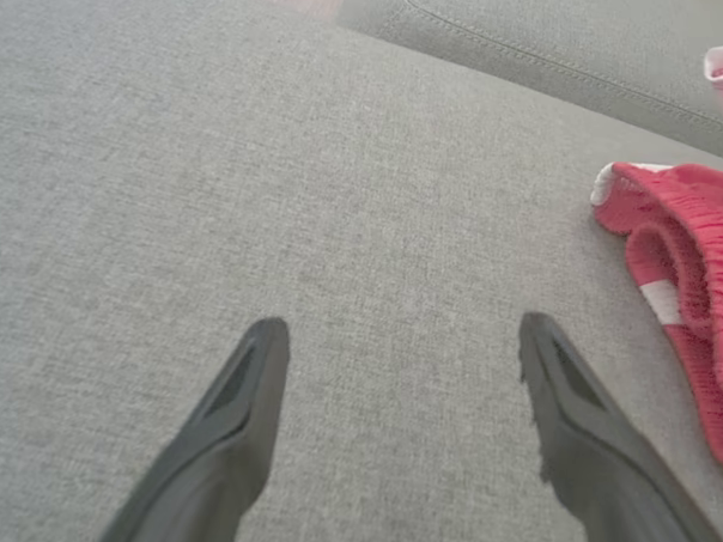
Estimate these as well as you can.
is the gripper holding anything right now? no, the fingers are open with nothing between them.
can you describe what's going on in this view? the camera looks down past two dark gripper fingers at a flat grey fabric surface, maybe a sofa or cushion. a crumpled red cloth item with white parts sits at the right edge, partly cut off. there's a stitched seam on the grey fabric near the top.
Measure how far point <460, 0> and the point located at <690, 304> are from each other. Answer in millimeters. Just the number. 395
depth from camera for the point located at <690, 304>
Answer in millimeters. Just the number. 186
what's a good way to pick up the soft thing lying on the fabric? pinch a raised fold and lift gently
